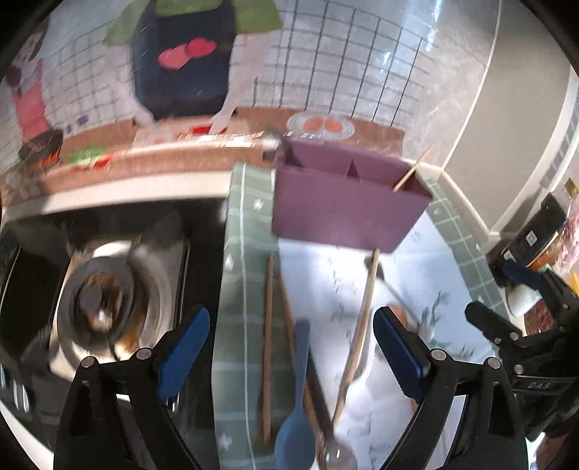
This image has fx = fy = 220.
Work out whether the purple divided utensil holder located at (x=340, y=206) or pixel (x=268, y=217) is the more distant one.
pixel (x=268, y=217)
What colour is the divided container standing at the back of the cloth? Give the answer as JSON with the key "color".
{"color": "purple"}
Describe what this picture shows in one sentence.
Black gripper fingers reach over a kitchen counter where several utensils lie on a cloth in front of a container, next to a stove.
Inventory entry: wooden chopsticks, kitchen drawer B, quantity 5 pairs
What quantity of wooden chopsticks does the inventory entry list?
5 pairs
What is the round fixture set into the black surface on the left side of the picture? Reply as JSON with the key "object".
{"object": "gas stove burner"}
